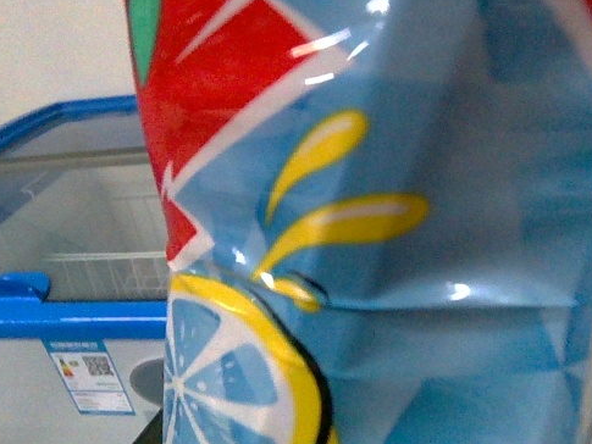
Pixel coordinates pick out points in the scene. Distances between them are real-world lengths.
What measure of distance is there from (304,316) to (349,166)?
0.071 feet

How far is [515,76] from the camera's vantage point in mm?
68

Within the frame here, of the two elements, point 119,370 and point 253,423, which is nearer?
point 253,423

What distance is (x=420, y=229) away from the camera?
0.070 metres

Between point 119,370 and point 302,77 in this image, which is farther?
point 119,370

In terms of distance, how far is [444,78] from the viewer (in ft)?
0.212

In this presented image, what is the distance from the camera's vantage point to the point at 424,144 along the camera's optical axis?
6.7 centimetres

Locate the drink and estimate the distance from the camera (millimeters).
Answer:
(415, 242), 70 millimeters

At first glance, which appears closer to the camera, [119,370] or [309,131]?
[309,131]

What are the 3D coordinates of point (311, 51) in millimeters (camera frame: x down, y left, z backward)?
(-22, -2, -65)

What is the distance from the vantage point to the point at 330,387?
0.221 ft

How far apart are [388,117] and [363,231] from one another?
0.016 metres

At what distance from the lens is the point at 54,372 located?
0.504m

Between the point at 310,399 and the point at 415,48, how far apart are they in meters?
0.049

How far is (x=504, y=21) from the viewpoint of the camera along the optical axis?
0.212 feet

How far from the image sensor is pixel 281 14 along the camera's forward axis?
0.065 m

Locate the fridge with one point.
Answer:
(11, 388)

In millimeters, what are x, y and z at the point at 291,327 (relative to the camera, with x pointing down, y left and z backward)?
(15, 1, -67)
